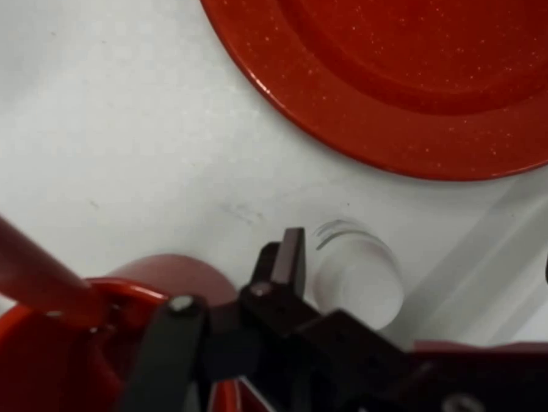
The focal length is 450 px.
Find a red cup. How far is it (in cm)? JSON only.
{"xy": [10, 357], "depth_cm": 16.4}
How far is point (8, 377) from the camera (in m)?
0.167
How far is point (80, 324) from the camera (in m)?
0.138
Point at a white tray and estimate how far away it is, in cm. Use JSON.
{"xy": [132, 154], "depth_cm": 23.0}
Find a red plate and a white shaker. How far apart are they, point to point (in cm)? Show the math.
Red plate: pixel (437, 63), depth ≈ 23.6 cm
White shaker: pixel (359, 280), depth ≈ 17.2 cm
Offset in the image plane ≈ 11.0 cm
Depth offset = 23.6 − 17.2 = 6.4 cm
Straight-line distance = √(offset in the image plane² + depth offset²) = √(11.0² + 6.4²) = 12.7 cm
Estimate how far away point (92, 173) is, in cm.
22.9
